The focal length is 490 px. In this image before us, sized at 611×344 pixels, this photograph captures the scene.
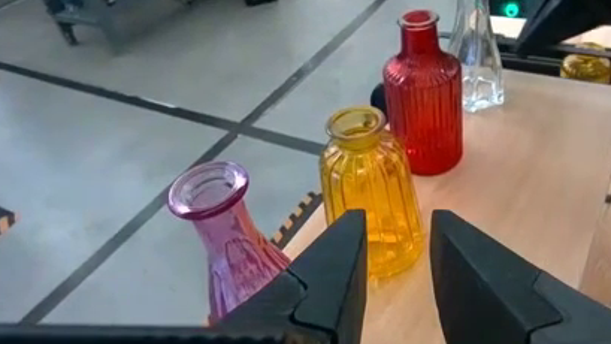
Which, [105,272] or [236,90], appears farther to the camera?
[236,90]

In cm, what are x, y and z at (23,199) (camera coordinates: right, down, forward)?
(-126.5, 12.1, 233.7)

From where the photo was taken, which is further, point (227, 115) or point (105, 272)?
point (227, 115)

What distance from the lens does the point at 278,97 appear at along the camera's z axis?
2567 millimetres

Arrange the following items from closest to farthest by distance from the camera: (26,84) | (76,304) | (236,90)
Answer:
(76,304), (236,90), (26,84)

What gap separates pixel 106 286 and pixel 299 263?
6.222 feet

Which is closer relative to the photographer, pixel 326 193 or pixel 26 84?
pixel 326 193

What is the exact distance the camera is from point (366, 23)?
3.064 m

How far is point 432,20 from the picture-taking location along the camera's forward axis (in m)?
0.326

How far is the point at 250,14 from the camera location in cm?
358.2

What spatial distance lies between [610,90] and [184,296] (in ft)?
4.958

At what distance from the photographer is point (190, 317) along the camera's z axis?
63.20 inches

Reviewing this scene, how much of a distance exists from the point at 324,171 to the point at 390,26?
9.427 ft

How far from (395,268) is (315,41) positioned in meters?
2.841

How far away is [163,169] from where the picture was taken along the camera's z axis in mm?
2285

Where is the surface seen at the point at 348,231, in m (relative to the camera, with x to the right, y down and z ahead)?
(0.008, 0.011, 0.093)

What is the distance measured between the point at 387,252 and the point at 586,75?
437 millimetres

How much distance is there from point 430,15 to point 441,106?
6.7 centimetres

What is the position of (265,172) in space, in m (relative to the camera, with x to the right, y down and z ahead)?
(-0.166, 0.001, 2.105)

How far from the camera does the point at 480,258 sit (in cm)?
7.7

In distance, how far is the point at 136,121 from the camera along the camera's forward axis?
2689mm

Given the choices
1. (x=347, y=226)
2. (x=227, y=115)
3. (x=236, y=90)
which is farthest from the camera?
(x=236, y=90)

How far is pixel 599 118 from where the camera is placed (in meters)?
0.394
